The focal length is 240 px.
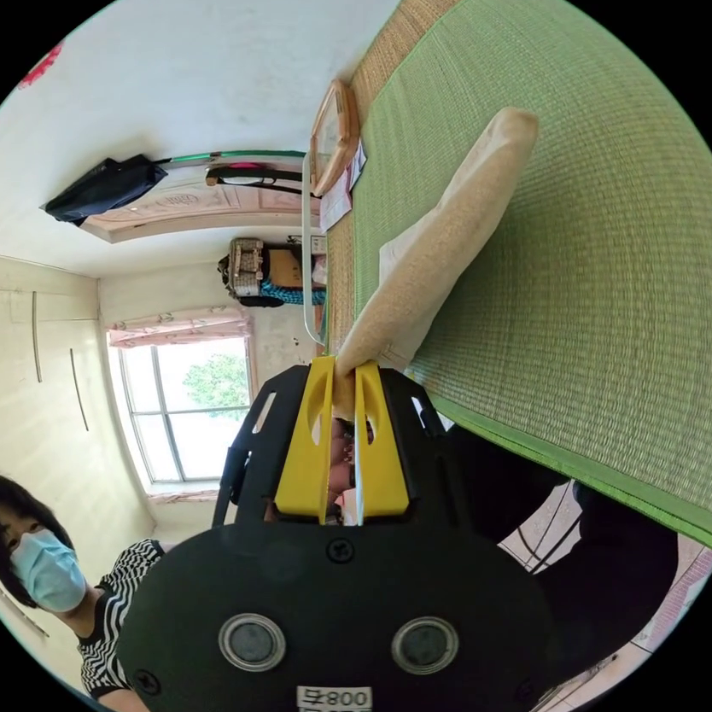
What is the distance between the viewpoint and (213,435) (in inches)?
110.67

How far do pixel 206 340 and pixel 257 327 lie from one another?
64.0cm

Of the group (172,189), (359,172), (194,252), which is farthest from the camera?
(194,252)

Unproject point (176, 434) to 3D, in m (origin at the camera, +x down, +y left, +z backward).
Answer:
(1.082, 2.508, -2.629)

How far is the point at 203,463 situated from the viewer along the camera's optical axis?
2812mm

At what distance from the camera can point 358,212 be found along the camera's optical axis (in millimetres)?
629

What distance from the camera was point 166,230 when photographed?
1419 millimetres

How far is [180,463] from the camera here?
269.3 cm

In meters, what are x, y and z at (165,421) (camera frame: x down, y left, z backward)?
(0.885, 2.621, -2.545)

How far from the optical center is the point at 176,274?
2.216 meters

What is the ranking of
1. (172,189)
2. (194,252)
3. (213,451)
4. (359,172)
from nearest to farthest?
(359,172) < (172,189) < (194,252) < (213,451)

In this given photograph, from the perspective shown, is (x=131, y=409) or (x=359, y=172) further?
(x=131, y=409)

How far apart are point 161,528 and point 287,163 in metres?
4.827

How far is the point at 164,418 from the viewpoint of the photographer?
2.539 m

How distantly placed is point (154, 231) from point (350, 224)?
6.192 feet

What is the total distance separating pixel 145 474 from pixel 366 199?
14.186ft

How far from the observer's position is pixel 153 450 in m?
2.544

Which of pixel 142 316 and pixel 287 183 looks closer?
pixel 287 183

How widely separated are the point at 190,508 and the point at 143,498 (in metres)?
0.839

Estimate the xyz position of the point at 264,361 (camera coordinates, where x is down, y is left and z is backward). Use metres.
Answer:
(0.064, 1.143, -2.827)

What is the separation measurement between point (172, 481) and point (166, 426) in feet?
3.350

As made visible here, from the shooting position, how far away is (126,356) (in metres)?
2.241
